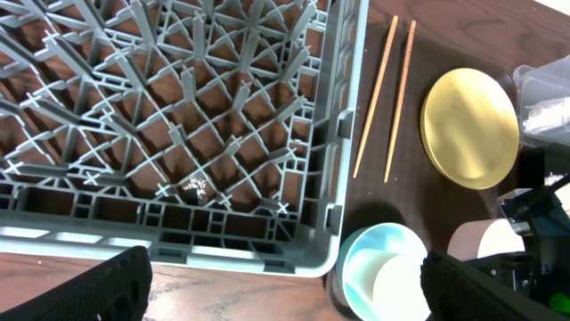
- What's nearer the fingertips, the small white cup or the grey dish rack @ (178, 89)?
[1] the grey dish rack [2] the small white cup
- [2]
